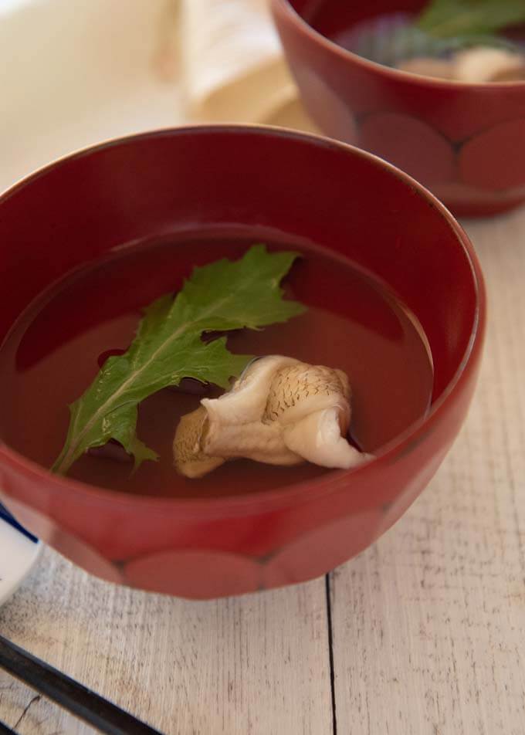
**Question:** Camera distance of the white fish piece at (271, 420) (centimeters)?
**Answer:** 32.1 centimeters from the camera.

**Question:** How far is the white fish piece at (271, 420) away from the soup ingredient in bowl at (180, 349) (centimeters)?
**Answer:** About 2.9 centimeters apart.

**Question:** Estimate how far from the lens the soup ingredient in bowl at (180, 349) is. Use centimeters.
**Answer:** 33.3 centimeters or so.

